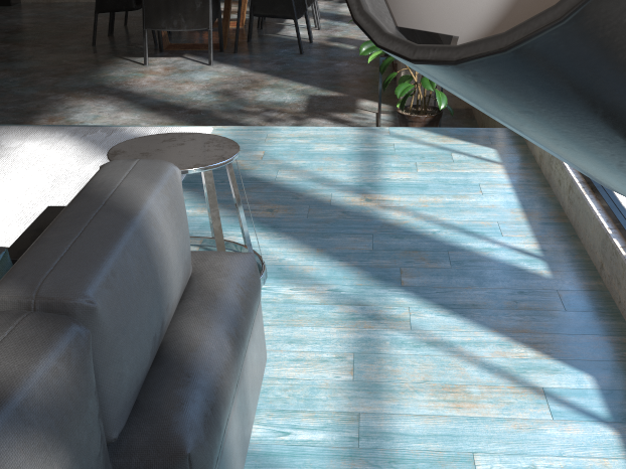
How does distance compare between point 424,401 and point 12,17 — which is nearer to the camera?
point 424,401

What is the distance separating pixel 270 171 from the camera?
14.2 ft

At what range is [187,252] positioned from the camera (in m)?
2.16

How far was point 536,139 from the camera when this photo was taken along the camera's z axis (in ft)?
0.95

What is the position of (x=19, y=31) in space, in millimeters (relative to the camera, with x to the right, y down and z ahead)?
(-3628, -2507, 10967)

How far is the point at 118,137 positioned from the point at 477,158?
1.93 metres

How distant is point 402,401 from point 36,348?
4.33 feet

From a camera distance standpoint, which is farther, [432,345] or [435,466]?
[432,345]

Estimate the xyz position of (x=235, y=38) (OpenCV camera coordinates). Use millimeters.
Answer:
(-902, -2254, 10320)

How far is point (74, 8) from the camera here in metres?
12.8

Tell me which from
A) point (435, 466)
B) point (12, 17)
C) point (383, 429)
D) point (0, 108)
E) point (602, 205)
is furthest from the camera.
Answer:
point (12, 17)

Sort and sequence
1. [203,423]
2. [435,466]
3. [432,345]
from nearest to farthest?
[203,423] < [435,466] < [432,345]

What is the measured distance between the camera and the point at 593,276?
3207 millimetres

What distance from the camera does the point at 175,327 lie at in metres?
2.06

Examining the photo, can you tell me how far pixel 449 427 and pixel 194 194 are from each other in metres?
2.03

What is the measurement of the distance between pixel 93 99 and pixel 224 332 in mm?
6003

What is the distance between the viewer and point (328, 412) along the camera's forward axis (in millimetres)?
2405

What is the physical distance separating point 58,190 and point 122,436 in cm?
258

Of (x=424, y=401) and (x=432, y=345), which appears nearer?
(x=424, y=401)

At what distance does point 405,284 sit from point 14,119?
4880 mm

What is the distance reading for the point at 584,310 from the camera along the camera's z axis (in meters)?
2.96

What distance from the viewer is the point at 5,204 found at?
3.90 metres

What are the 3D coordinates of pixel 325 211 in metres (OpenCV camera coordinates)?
(0.05, -0.10, 3.82)
